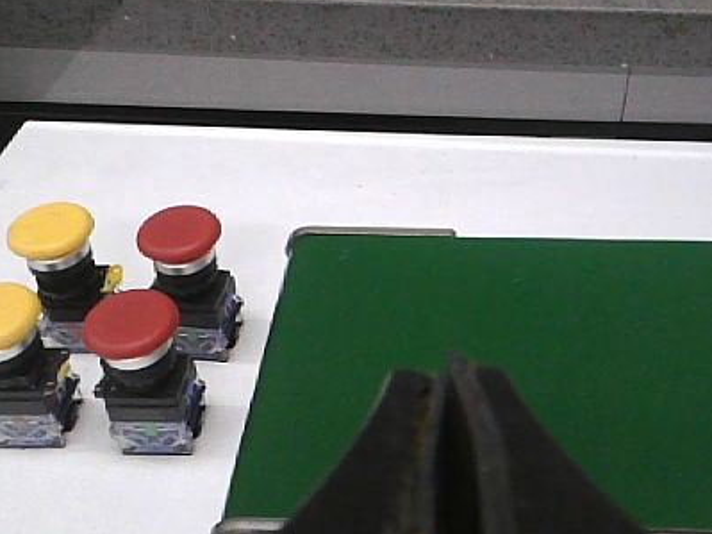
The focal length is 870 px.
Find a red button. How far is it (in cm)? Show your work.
Position in the image: (179, 236)
Edges: (138, 234), (220, 234)
Apparent size = 220 - 138 = 82 px
Actual size: about 3.7 cm
Depth = focal length * actual size / apparent size = 870 * 3.7 / 82 = 39.3 cm
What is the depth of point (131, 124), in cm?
61.9
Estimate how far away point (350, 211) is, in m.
0.54
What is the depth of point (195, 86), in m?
0.60
